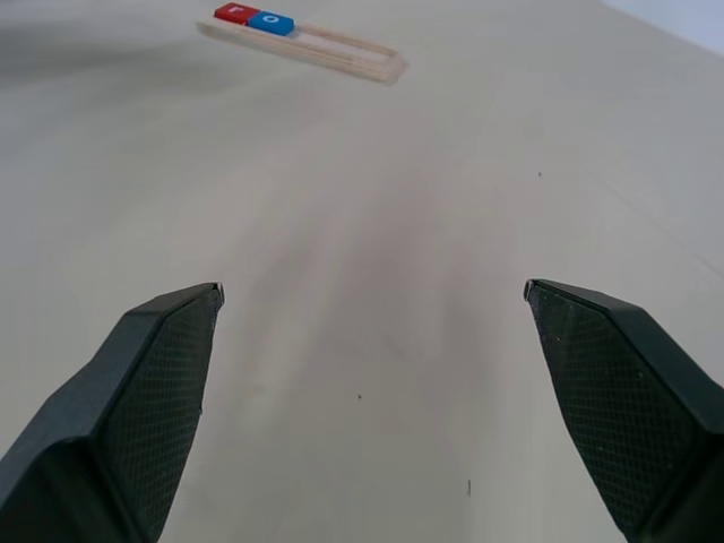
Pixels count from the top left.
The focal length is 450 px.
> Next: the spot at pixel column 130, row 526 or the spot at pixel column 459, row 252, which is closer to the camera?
The spot at pixel column 130, row 526, it seems.
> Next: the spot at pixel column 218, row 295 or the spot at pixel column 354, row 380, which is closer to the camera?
The spot at pixel column 218, row 295, it seems.
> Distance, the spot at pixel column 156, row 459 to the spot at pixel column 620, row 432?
Looks like 7.2 cm.
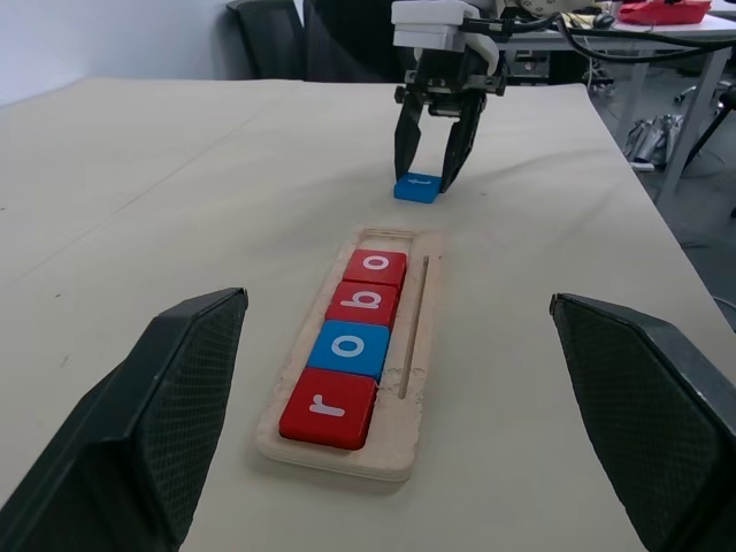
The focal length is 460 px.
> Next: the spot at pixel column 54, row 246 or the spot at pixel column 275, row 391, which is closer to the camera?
The spot at pixel column 275, row 391, it seems.
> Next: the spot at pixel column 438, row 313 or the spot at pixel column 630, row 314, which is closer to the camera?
The spot at pixel column 630, row 314, it seems.
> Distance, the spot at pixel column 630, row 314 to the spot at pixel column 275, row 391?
Looks like 13.3 cm.
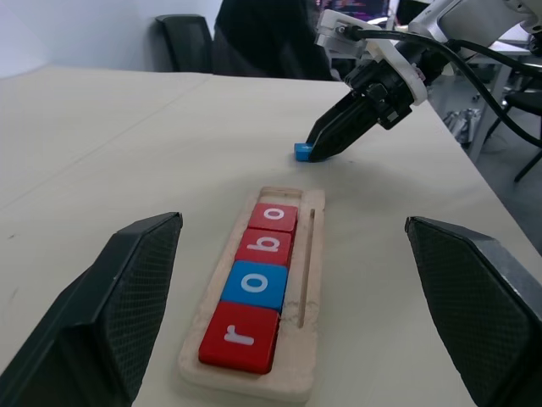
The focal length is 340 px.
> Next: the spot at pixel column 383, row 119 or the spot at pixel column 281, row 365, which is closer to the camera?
The spot at pixel column 281, row 365, it seems.
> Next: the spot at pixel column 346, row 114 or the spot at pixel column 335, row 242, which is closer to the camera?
The spot at pixel column 335, row 242, it seems.
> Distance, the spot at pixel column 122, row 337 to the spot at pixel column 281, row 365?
Looks like 9.1 cm.
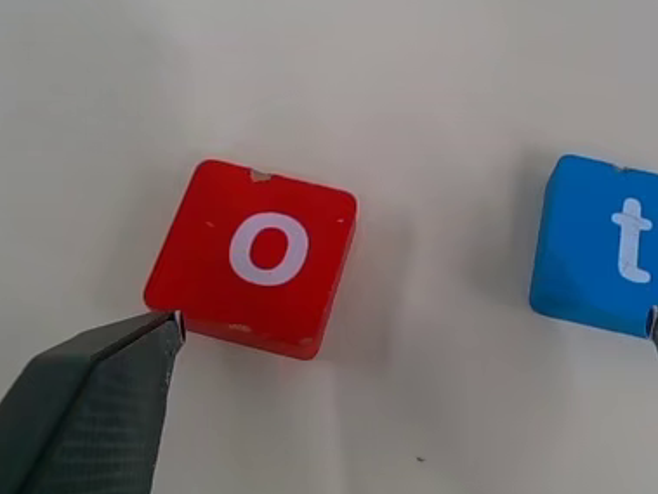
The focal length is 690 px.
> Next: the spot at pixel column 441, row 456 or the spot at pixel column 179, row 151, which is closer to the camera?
The spot at pixel column 441, row 456, it seems.
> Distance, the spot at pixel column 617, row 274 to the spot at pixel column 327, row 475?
Looks like 6.7 cm.
